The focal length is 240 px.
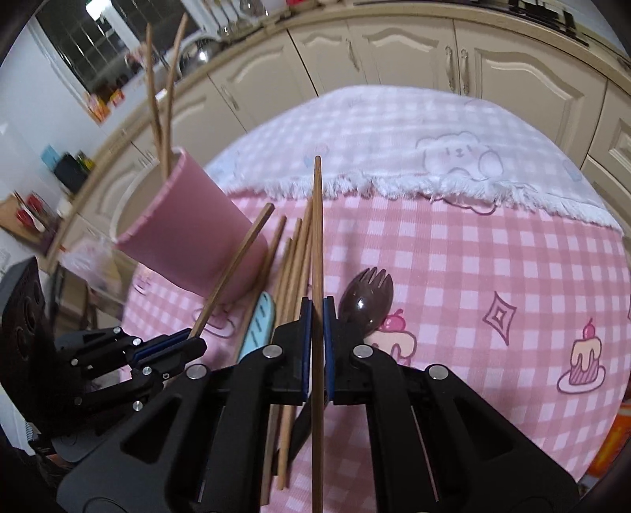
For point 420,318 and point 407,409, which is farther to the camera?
point 420,318

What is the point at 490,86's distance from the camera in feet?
1.339

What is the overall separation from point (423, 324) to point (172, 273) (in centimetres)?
16.6

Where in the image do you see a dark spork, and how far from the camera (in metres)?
(368, 296), 0.156 metres

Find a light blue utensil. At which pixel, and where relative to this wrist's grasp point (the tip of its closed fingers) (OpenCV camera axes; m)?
[258, 323], offset (-0.045, 0.023, 0.040)

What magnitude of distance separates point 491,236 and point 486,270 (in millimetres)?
27

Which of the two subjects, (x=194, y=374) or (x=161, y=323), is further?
(x=161, y=323)

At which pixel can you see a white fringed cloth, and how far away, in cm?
(394,130), 22.5 cm

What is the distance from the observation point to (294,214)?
0.219 metres

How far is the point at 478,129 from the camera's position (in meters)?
0.188

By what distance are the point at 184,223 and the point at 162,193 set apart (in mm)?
23

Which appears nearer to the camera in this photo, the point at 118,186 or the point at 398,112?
the point at 398,112

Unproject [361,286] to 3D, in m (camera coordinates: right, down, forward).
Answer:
(0.029, 0.029, 0.162)

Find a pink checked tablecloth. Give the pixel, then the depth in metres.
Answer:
(473, 276), 0.136 metres

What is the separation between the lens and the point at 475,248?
14.4 centimetres

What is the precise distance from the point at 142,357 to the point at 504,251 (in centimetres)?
26.2

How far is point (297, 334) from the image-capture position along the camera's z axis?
0.090 m

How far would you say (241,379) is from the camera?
0.210 feet

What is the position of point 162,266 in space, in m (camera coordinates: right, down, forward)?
(-0.101, 0.015, 0.135)

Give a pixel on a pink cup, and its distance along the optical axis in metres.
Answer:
(185,240), 0.133 metres

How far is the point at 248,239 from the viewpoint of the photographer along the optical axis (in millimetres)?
172

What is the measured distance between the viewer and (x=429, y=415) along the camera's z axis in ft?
0.179
